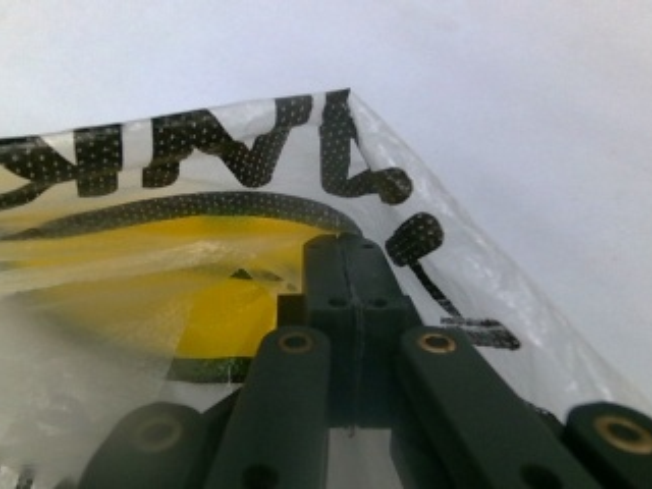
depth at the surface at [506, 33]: 0.14 metres
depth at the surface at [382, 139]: 0.12 metres
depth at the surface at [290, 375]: 0.06 metres
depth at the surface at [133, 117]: 0.14 metres
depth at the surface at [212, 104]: 0.13 metres
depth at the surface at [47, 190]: 0.11 metres
